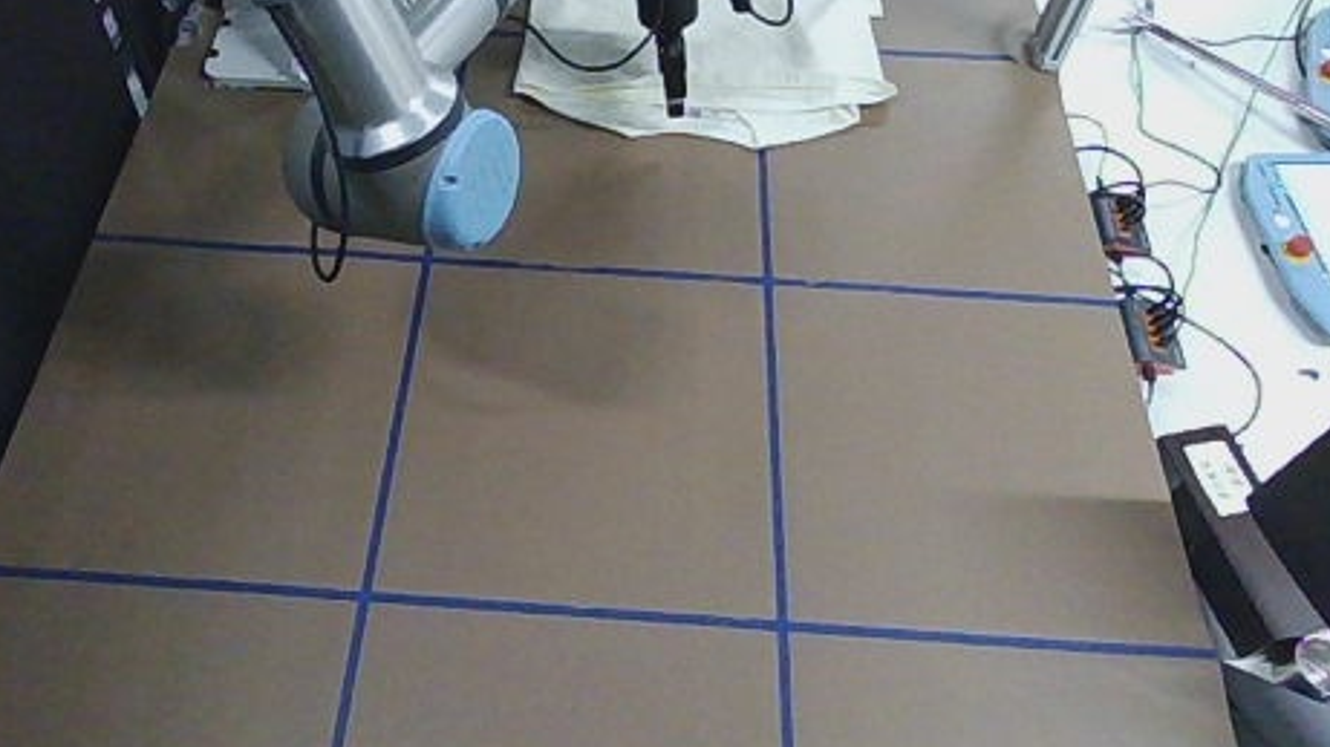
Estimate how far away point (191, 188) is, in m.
1.310
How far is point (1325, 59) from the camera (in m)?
1.542
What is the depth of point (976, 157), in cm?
134.5
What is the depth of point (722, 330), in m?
1.195
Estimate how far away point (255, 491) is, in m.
1.081
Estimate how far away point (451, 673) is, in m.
0.978
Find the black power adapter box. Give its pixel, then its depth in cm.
(1253, 598), 106.7 cm
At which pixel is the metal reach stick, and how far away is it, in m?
(1288, 93), 1.531 m
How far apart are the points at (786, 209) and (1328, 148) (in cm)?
80.3
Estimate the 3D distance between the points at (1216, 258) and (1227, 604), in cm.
49.4
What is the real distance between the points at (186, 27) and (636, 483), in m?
0.899
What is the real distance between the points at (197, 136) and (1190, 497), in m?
1.219
